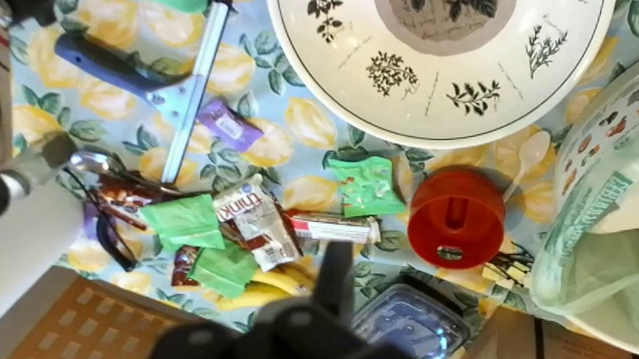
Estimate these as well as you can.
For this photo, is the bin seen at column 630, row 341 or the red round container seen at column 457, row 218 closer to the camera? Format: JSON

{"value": "bin"}

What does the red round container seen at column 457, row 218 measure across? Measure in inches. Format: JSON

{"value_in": 4.7}

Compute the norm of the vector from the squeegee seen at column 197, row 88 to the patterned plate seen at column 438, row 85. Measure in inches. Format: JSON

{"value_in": 12.2}

